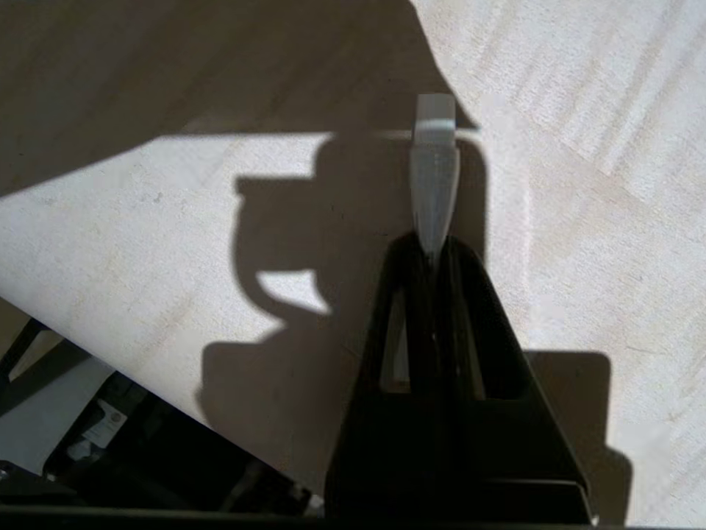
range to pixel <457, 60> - 11.8 centimeters
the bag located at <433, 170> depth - 10.9 centimeters
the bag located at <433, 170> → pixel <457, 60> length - 3.2 centimeters
